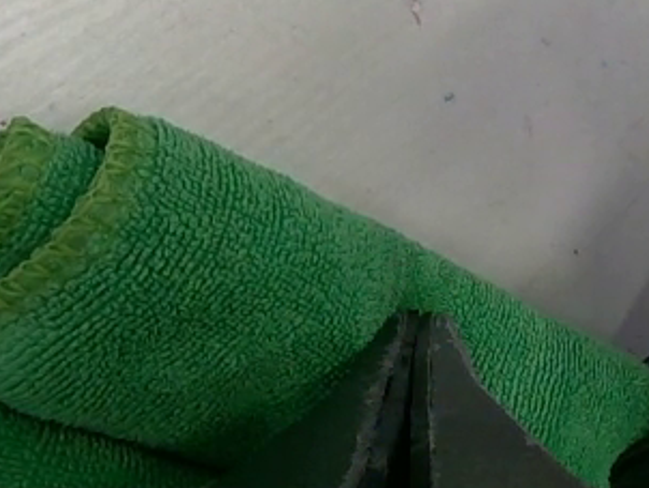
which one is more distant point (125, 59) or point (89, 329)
Point (125, 59)
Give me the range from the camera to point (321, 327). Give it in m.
0.129 meters
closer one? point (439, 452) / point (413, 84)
Point (439, 452)
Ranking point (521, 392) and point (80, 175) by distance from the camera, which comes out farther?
Point (521, 392)
